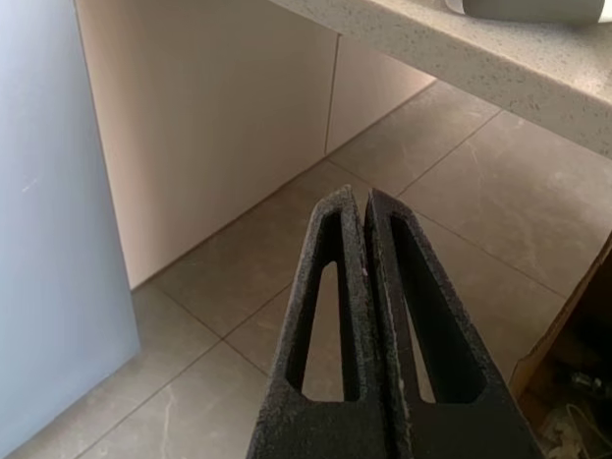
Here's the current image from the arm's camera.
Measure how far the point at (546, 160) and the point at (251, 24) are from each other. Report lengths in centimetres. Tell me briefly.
Looks like 100.5 centimetres.
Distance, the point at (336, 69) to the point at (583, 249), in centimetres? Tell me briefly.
Around 73.1 centimetres, point to point.
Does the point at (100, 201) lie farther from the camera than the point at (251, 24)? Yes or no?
no
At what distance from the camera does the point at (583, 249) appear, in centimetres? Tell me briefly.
Around 150.9 centimetres.
